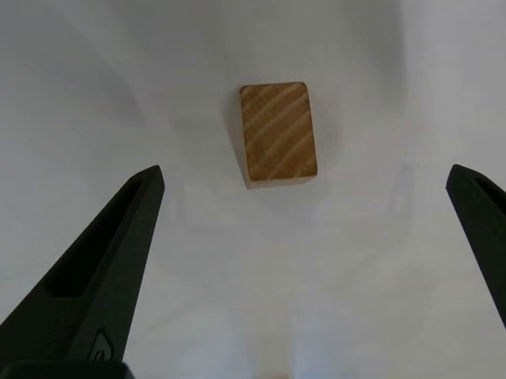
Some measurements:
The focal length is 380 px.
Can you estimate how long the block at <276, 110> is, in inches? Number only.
1.4
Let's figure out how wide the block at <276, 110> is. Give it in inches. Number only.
1.0
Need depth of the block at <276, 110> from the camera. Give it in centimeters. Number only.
13.6
